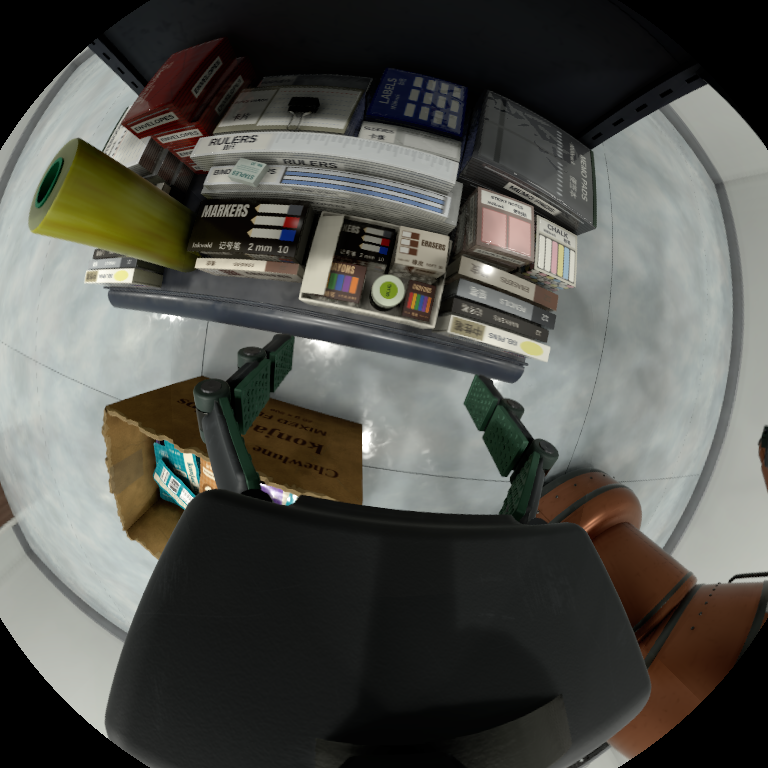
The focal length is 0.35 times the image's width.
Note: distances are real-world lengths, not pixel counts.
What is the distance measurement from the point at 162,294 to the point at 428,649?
51.7cm

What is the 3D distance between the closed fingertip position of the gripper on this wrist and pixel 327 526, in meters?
0.133

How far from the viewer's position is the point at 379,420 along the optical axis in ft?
1.681

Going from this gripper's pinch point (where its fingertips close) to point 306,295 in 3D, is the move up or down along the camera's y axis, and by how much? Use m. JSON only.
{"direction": "up", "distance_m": 0.108}

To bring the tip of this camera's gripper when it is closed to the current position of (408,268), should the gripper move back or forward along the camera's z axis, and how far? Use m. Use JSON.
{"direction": "forward", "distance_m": 0.131}

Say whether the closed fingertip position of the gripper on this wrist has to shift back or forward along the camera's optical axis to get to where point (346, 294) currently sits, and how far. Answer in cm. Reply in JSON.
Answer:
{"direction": "forward", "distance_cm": 14.3}

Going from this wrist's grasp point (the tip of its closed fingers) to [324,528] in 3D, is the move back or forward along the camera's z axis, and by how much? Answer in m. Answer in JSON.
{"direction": "back", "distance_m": 0.130}

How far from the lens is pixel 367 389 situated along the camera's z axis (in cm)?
49.9

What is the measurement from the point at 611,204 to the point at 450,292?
0.714 m

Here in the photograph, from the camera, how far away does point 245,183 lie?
0.219 metres

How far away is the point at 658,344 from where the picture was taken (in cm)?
55.5

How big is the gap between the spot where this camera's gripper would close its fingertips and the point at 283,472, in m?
0.169

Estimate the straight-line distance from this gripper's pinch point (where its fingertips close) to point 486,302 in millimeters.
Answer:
208

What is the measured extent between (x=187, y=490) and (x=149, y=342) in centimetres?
35.8

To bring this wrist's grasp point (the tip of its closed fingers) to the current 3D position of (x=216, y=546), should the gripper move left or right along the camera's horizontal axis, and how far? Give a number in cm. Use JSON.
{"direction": "left", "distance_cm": 2.6}

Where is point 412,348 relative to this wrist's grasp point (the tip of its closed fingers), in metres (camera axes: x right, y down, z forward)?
(0.040, -0.046, 0.213)

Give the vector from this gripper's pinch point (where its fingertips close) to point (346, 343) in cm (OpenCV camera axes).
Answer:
(-5.5, -5.4, 21.7)

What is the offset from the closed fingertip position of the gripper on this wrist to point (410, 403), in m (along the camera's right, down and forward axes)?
(0.050, 0.042, 0.341)

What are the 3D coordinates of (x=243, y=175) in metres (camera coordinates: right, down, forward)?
(-0.156, -0.232, 0.209)

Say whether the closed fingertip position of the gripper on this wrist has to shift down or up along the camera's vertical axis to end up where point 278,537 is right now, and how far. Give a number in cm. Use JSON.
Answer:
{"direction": "down", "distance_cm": 2.9}
